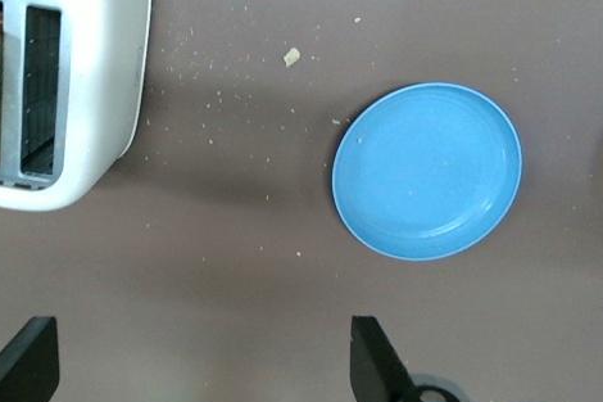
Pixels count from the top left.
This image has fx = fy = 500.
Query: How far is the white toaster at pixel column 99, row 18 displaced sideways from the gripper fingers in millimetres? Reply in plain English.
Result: The side offset from the fingertips to the white toaster at pixel column 99, row 18 works out to 87 mm left.
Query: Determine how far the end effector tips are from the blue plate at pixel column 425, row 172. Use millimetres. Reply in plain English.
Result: The blue plate at pixel column 425, row 172 is located 430 mm from the end effector's fingertips.
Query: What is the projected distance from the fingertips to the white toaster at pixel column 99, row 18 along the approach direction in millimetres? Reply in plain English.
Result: The white toaster at pixel column 99, row 18 lies ahead of the gripper tips, along the gripper axis, by 197 mm.
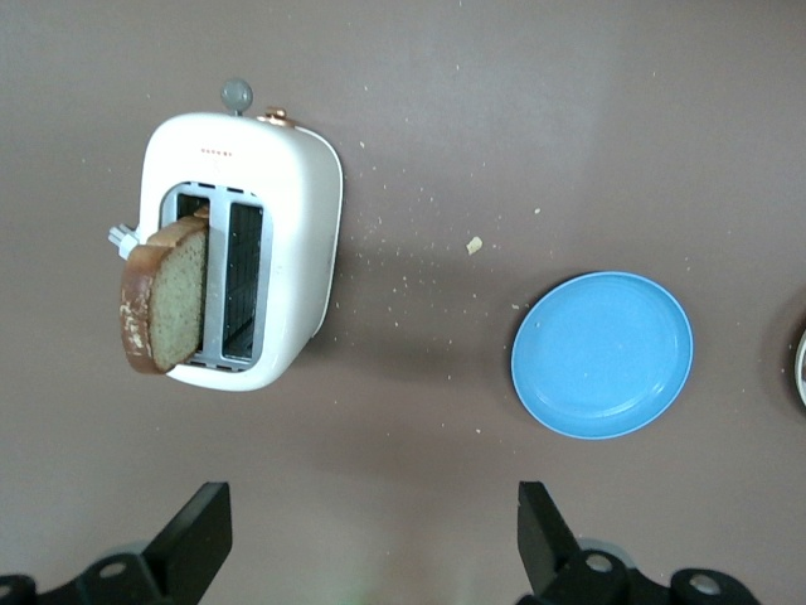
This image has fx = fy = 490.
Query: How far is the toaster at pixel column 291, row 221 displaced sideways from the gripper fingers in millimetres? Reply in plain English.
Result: The side offset from the fingertips to the toaster at pixel column 291, row 221 works out to 77 mm left.
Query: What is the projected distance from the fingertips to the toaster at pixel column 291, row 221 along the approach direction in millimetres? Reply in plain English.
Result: The toaster at pixel column 291, row 221 lies ahead of the gripper tips, along the gripper axis, by 214 mm.
